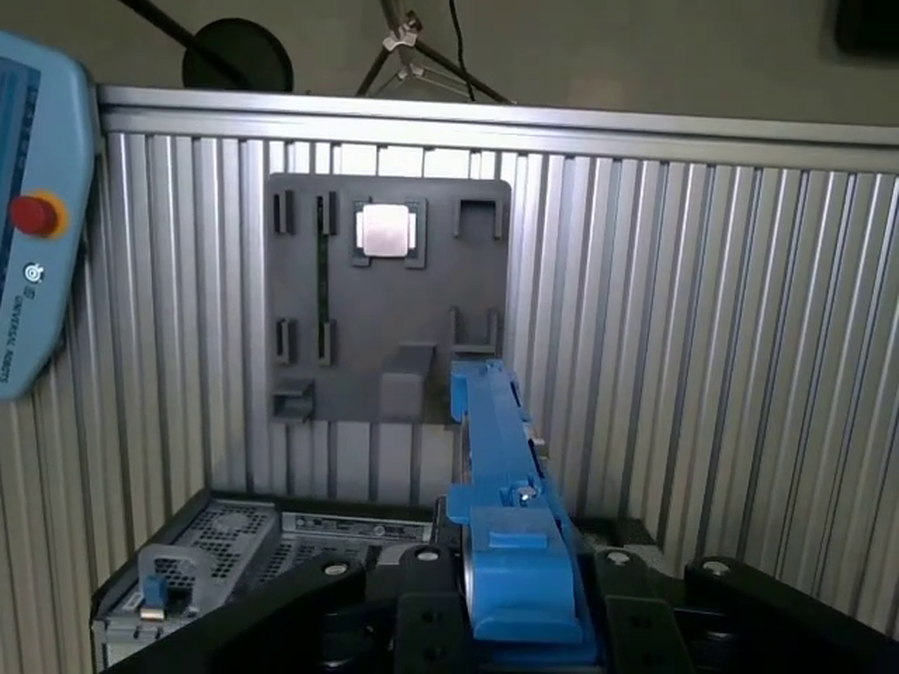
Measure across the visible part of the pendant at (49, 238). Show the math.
Actual span ~ 24.6 cm
Edges: (49, 48), (49, 357)
Apparent span = 357 - 48 = 309 px
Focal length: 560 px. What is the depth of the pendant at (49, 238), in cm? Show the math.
Distance from the camera = focal length * actual span / apparent span = 560 * 24.6 / 309 = 44.6 cm
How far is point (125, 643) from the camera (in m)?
0.365
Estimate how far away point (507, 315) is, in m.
0.495
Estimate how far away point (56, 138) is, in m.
0.429
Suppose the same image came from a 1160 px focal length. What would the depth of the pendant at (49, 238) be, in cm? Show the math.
Distance from the camera = focal length * actual span / apparent span = 1160 * 24.6 / 309 = 92.3 cm
